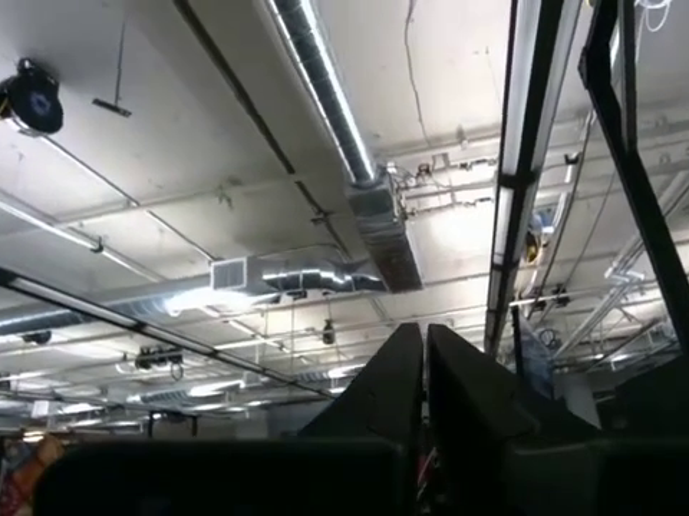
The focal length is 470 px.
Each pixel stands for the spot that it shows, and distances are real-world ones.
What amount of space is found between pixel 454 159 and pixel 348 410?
2.22 meters

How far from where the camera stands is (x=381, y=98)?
183.4 centimetres

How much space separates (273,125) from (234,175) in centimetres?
38.6

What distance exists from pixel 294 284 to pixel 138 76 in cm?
151.5

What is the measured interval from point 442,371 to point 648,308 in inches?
175.30

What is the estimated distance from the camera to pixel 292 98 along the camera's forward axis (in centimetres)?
186.0

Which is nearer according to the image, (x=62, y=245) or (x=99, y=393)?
(x=62, y=245)

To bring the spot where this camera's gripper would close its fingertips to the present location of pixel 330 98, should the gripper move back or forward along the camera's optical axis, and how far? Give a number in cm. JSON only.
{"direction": "forward", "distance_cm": 136.8}

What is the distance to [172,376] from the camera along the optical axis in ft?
14.60

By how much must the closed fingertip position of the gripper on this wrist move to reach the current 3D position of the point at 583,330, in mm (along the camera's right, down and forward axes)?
(2001, 592, 3652)

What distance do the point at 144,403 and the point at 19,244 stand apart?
2.31 metres

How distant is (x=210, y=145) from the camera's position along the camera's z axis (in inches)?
81.37

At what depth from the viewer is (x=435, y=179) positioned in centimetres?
229.7

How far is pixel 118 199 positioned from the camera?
2.36m

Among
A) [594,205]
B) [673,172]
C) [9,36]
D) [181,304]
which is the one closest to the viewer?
[9,36]

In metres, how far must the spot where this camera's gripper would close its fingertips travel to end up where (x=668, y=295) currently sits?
0.71

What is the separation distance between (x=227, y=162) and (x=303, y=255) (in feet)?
3.08

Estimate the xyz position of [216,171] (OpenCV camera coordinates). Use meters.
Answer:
(-0.594, -0.405, 2.223)

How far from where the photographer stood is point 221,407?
14.559 feet

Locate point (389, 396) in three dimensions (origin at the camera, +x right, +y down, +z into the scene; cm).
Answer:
(0.7, 2.1, 6.9)

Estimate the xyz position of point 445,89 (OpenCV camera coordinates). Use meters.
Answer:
(0.401, -0.666, 1.809)

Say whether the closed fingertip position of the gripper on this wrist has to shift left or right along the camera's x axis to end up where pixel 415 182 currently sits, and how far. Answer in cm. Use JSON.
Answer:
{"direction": "right", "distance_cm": 33.9}

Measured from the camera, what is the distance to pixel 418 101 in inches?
73.05

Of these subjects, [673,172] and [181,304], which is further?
[181,304]

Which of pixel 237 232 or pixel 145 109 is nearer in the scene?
pixel 145 109

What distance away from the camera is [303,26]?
1.24 metres

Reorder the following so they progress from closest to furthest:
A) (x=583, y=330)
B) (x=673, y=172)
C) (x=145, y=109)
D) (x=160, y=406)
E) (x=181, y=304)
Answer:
(x=145, y=109) → (x=673, y=172) → (x=181, y=304) → (x=583, y=330) → (x=160, y=406)
